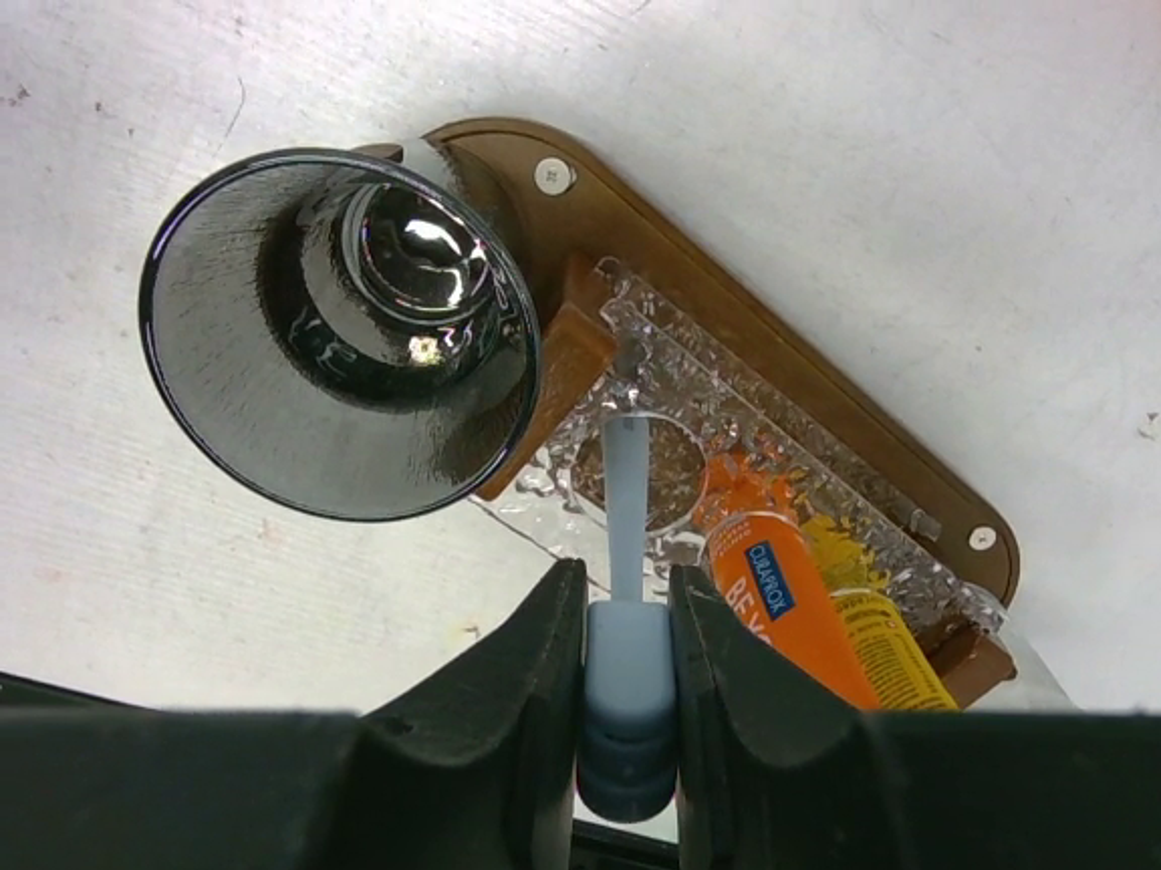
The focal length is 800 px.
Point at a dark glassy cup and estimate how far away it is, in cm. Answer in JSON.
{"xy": [339, 333], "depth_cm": 23.3}
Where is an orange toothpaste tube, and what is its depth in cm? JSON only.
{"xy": [775, 597], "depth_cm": 21.5}
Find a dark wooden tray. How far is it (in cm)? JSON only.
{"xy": [813, 379], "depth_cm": 29.5}
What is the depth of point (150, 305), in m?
0.16
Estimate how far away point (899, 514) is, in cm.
31.3
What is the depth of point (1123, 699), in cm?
41.6
